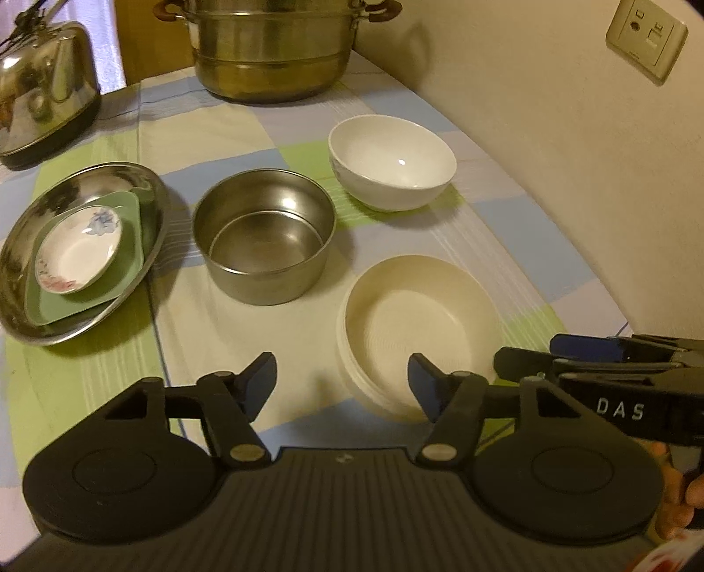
Give me the depth of the point at (403, 150). [cm]
It's roughly 32.0 cm from the lens.
In terms of depth, which comes first from the camera: the point at (591, 211) or the point at (97, 451)?
Going with the point at (97, 451).
Tell me the distance from the viewpoint to the point at (109, 459). [cm]
4.7 cm from the camera.
Estimate the distance from the camera to the point at (76, 163). [cm]
I'd estimate 31.5 cm.
Answer this for the image: the point at (584, 303) closer to the camera than the point at (467, 337)? Yes or no?
no
